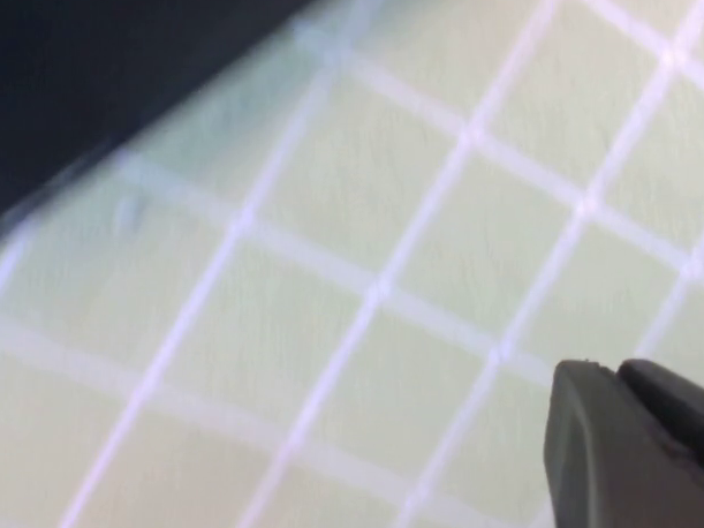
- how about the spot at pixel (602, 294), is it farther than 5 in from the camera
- yes
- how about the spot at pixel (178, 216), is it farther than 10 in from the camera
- no
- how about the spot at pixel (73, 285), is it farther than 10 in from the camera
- no
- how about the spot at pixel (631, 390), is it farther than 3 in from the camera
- yes
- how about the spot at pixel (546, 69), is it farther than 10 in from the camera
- no
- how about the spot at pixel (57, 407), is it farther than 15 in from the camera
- no
